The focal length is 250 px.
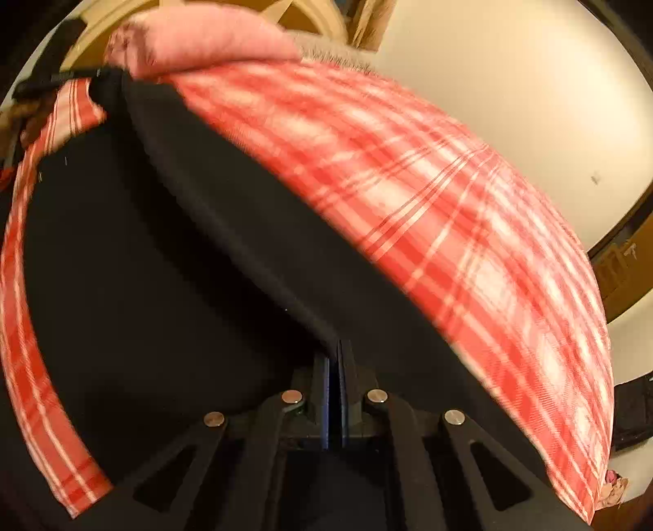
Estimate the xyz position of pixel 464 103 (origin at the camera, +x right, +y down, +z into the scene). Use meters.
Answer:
(0.927, -1.205, 1.213)

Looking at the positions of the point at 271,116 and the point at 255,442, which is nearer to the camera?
the point at 255,442

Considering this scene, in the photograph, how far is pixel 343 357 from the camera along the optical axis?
10.2cm

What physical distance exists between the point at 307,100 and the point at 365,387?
441mm

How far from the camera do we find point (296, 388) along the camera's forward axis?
0.087 m

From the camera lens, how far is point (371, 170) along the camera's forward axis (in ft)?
0.890

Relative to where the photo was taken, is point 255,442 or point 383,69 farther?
point 383,69

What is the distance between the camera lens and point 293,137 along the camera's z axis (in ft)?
0.851

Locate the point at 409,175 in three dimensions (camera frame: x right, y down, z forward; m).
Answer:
(0.108, -0.141, 0.303)

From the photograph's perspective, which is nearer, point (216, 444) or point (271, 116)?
point (216, 444)

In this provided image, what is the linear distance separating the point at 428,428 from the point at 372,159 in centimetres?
29.8

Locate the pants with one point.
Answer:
(163, 245)

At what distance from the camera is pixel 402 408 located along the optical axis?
72 millimetres

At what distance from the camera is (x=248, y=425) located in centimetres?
6.8

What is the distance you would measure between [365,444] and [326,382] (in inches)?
1.17

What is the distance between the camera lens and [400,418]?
6.7 centimetres

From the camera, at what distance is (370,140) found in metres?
0.326

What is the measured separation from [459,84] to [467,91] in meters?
0.071
